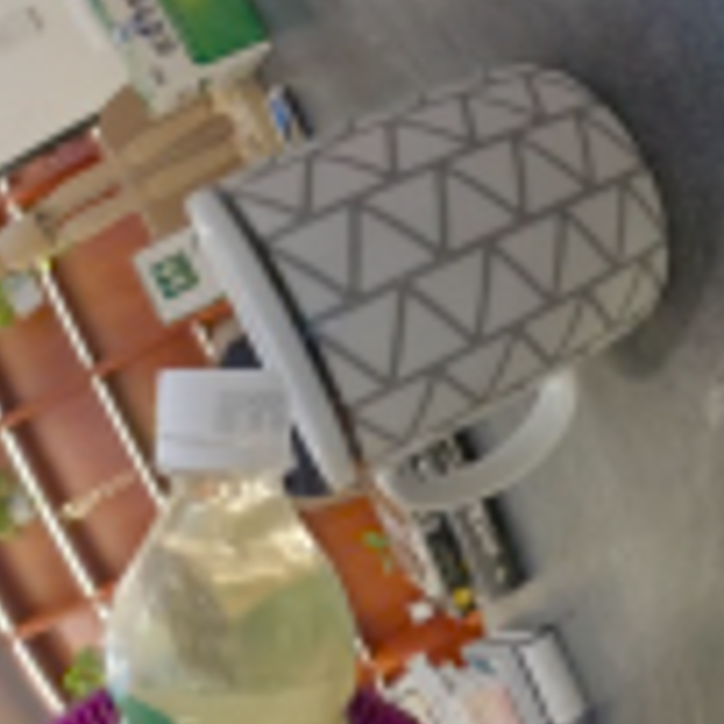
Operator: Estimate depth: the patterned white container seen at [450, 230]. (Unit: millimetres)
Robot: about 116 mm
Operator: Give the depth of the spot at pixel [308, 294] relative to the camera. (Unit: millimetres)
Robot: about 109 mm
Operator: need distance the patterned white container seen at [450, 230] to the spot at pixel [599, 209]
(Unit: millimetres)
Robot: about 36 mm
Operator: Camera-to-spot at pixel [564, 74] range, in millimetres?
Robot: about 133 mm
Operator: Depth estimate for the spot at pixel [599, 209], please. (Unit: millimetres)
Robot: about 123 mm
Operator: How far is the spot at pixel [486, 294] from the spot at pixel [372, 74], in millimetres?
Robot: about 153 mm
Operator: Quick sanity check: the spot at pixel [486, 294] more than 50 mm out from the camera?
Robot: yep
